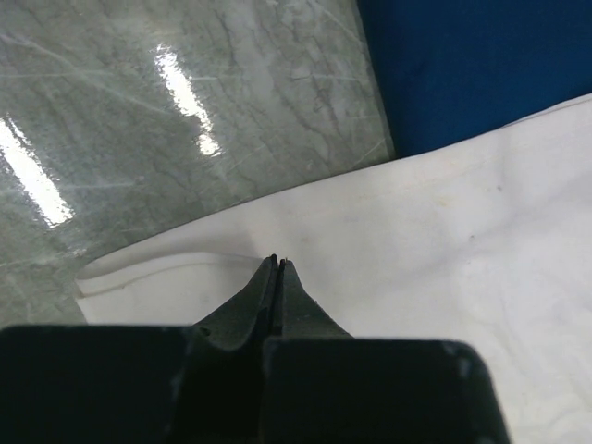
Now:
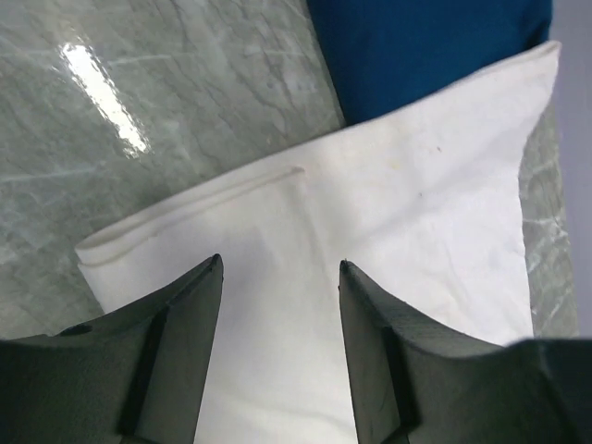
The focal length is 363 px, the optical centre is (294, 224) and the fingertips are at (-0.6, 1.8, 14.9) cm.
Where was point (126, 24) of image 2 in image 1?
[176, 46]
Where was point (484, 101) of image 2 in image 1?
[559, 138]
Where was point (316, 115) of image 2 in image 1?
[363, 142]
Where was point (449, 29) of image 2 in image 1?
[521, 57]
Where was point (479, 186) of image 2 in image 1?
[547, 232]
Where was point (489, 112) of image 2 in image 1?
[567, 150]
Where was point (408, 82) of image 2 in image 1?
[468, 115]
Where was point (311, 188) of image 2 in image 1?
[350, 221]
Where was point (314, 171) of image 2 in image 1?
[354, 203]
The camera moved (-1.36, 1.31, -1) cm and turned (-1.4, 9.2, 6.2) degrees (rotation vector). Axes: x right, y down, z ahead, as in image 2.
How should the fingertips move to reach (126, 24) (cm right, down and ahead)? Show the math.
In image 1: (176, 46)
Lens distortion: small
Without the rotation = (176, 46) rotated by (1.4, -9.2, -6.2) degrees = (84, 39)
Shift in x = 84 - 126 = -42 px
Pixels from centre = 84 - 294 = -210 px
Depth = (focal length * move right - pixels from centre * move ahead) / shift = (363 * (-1.36) - (-210) * (-1)) / (-42) = (-493.68 - 210) / (-42) = -703.68 / (-42) = 16.8 cm
Right of the camera: about -7.9 cm
Down from the camera: about -9.4 cm
From the fingertips = (right, down, depth) - fingertips = (-7.9, -9.4, 16.8) - (-0.6, 1.8, 14.9) = (-7.3, -11.2, 1.9) cm
Would closing now pinch that exact spot? no
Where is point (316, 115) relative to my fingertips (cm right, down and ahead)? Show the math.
In image 1: (363, 142)
Lens distortion: small
Without the rotation = (363, 142) rotated by (1.4, -9.2, -6.2) degrees = (295, 130)
Shift in x = 295 - 316 = -21 px
Pixels from centre = 295 - 294 = 1 px
Depth = (focal length * move right - pixels from centre * move ahead) / shift = (363 * (-1.36) - 1 * (-1)) / (-21) = (-493.68 - (-1)) / (-21) = -492.68 / (-21) = 23.5 cm
Right of the camera = (x - centre x) * depth / focal length = (316 - 294) * 23.5 / 363 = 1.4 cm
Down from the camera = (y - centre y) * depth / focal length = (115 - 224) * 23.5 / 363 = -7.1 cm
From the fingertips = (right, down, depth) - fingertips = (1.4, -7.1, 23.5) - (-0.6, 1.8, 14.9) = (2.0, -8.9, 8.6) cm
Would closing now pinch that exact spot? no
